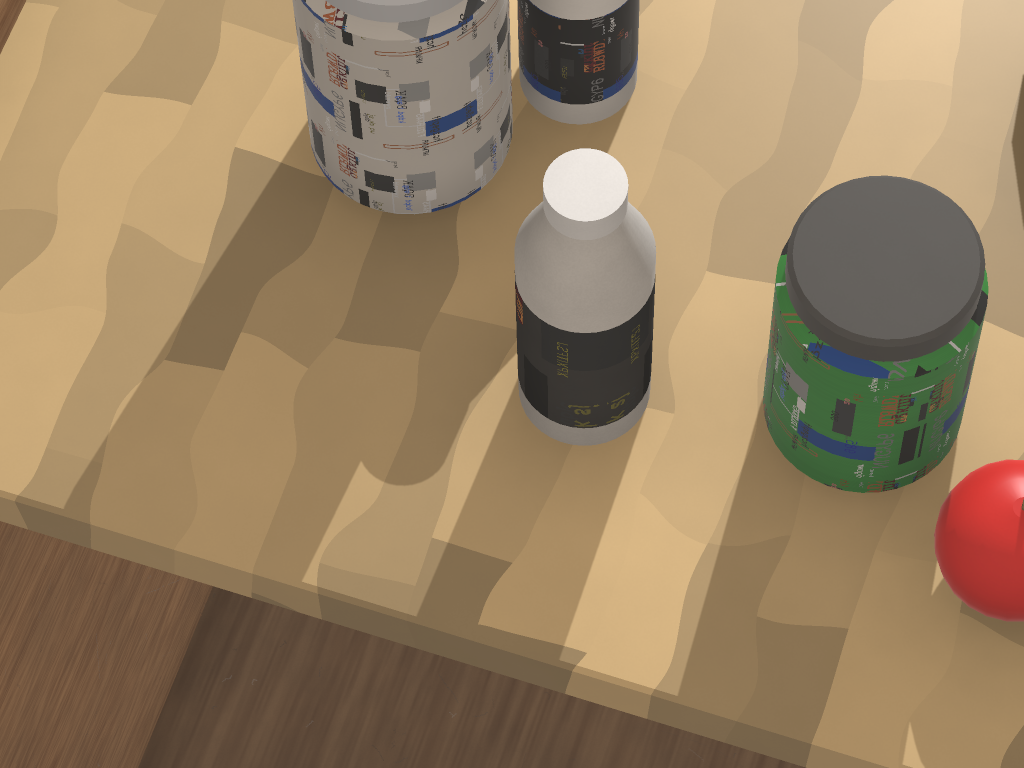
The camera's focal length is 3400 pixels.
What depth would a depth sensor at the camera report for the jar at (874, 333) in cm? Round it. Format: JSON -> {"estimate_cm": 120}
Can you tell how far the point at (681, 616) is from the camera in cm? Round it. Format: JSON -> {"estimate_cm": 128}
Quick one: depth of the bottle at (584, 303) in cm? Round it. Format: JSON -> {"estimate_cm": 122}
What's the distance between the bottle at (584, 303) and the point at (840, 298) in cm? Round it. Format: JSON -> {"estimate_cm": 9}
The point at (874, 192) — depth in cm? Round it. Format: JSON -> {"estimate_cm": 123}
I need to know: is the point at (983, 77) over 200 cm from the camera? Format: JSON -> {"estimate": false}
